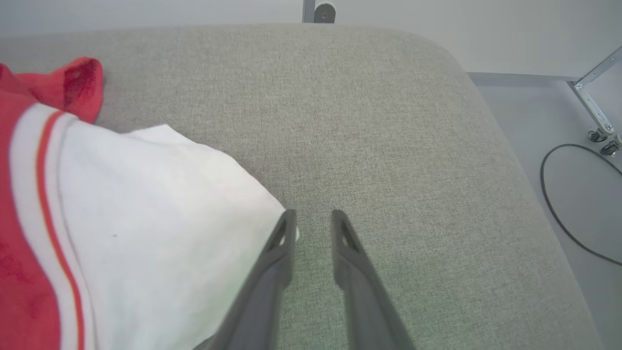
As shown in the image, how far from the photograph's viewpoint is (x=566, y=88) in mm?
707

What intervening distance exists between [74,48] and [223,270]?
0.258 metres

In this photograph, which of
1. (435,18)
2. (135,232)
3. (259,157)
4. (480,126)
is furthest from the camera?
(435,18)

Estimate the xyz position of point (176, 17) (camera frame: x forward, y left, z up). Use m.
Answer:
(0.377, 0.220, 0.283)

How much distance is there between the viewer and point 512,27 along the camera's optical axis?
0.513 meters

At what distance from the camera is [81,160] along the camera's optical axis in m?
0.105

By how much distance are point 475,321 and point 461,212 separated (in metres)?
0.070

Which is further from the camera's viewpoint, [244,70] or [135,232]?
[244,70]

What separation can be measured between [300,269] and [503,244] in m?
0.142

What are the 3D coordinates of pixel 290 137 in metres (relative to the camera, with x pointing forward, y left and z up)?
(0.176, 0.016, 0.040)

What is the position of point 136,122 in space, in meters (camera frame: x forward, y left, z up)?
(0.167, 0.125, 0.050)

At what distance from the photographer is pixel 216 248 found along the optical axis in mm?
120

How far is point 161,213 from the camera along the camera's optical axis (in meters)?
0.113

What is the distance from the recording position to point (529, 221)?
17.5 centimetres

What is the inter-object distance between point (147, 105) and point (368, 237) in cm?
18.5

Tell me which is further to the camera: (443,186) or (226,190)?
(443,186)

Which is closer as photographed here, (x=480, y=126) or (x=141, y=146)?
(x=141, y=146)

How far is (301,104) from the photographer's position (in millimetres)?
193

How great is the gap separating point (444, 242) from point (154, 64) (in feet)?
0.876

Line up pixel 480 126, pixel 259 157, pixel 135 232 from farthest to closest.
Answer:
pixel 480 126 > pixel 259 157 > pixel 135 232

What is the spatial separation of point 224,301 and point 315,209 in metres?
0.073

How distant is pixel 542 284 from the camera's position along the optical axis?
15.4cm

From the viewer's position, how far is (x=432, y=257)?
0.500 ft
